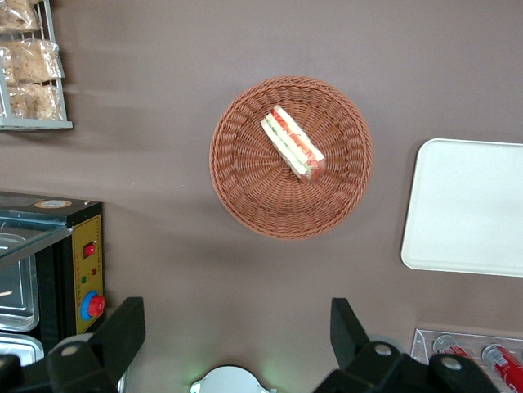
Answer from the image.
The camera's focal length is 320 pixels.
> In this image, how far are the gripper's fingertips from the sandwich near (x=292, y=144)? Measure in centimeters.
39.2 cm
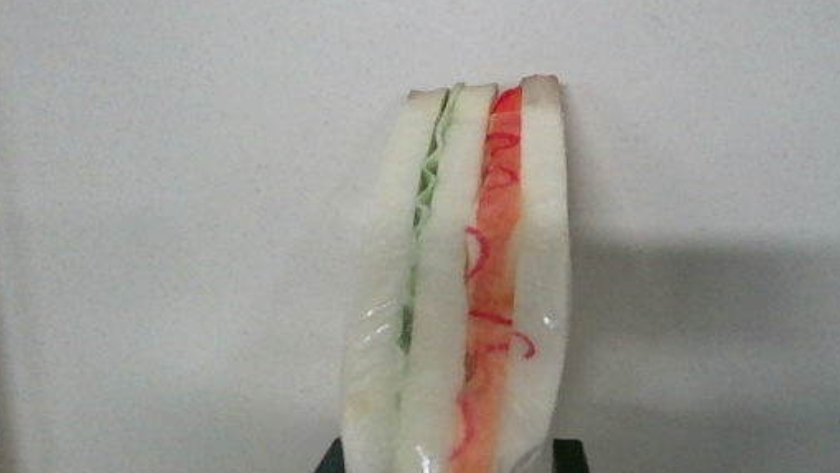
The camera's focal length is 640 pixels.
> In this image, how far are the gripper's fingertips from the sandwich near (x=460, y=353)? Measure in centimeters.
3.8 cm
